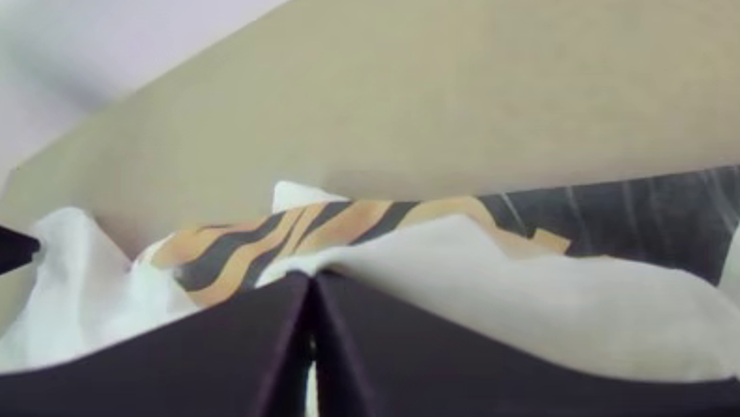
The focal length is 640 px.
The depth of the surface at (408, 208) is 11.8 in.
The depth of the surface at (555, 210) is 9.4 in.
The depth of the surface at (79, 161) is 24.2 in.
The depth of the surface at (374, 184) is 13.1 in.
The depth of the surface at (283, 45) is 17.9 in.
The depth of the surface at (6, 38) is 24.8 in.
